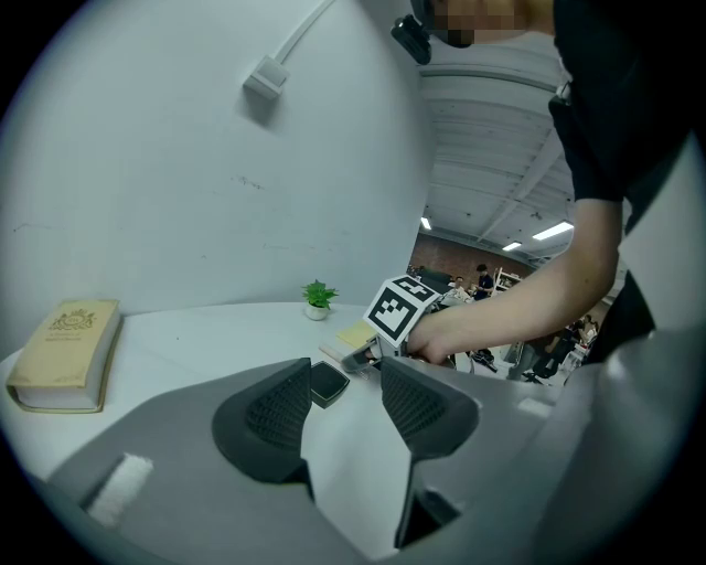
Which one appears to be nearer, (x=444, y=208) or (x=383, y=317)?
(x=383, y=317)

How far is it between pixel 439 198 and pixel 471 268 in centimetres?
225.3

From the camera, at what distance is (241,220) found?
0.360 meters

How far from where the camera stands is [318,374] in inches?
9.74

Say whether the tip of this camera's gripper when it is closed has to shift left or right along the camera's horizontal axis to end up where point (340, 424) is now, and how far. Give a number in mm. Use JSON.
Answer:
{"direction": "left", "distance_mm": 20}

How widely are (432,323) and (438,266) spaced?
16.221ft

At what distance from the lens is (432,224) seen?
4.665 m

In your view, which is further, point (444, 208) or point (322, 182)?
point (444, 208)

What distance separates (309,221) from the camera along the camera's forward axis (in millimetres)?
543

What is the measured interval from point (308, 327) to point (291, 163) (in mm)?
461

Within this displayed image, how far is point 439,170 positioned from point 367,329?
3028 millimetres

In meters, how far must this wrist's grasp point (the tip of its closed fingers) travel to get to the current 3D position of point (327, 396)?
0.159

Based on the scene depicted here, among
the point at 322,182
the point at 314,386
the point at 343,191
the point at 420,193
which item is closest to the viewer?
the point at 314,386

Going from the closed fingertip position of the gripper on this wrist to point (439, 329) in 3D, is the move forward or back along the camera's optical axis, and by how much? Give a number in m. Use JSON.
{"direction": "forward", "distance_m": 0.081}

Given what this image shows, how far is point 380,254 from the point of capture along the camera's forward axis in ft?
3.707

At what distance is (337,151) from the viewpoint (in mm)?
518

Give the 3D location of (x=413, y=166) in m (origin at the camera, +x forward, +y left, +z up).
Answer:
(1.157, -0.523, 0.934)

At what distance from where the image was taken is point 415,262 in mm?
4728

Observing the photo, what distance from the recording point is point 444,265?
4384 millimetres

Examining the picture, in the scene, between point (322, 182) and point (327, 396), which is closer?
point (327, 396)

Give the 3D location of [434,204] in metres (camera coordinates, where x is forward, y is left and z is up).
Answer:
(3.689, -2.120, 1.885)

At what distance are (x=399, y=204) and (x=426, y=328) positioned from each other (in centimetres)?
118.1

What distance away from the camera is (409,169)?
3.667ft

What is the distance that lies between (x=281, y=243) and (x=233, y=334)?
29.7 cm

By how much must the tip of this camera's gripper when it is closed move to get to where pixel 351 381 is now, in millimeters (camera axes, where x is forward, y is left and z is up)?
(165, 4, -131)

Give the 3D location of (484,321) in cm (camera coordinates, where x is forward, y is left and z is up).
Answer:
(16.1, -15.9, -4.9)

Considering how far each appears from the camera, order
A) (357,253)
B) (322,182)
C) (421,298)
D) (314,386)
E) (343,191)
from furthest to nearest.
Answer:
1. (357,253)
2. (343,191)
3. (322,182)
4. (314,386)
5. (421,298)
